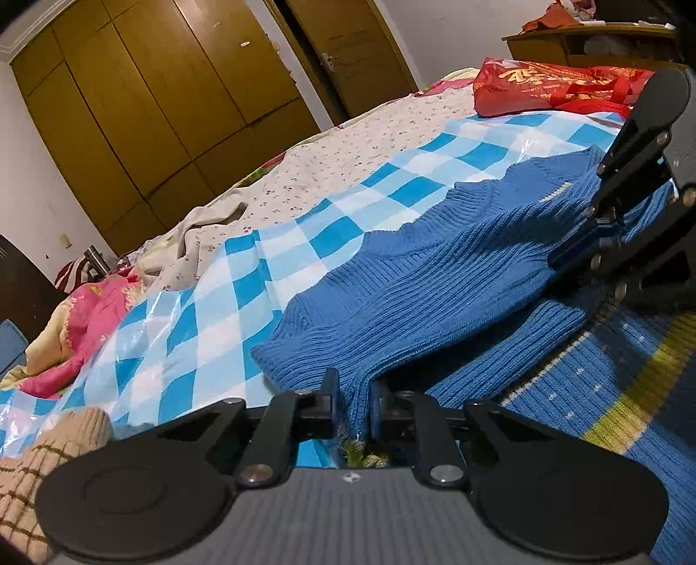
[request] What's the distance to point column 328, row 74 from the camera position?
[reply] about 215.0cm
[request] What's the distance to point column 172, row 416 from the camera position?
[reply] about 23.7cm
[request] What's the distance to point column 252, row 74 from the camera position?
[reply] about 162.5cm
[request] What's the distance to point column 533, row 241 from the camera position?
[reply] about 17.6cm
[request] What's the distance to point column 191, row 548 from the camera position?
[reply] about 3.6cm
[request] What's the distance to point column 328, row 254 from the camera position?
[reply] about 33.3cm
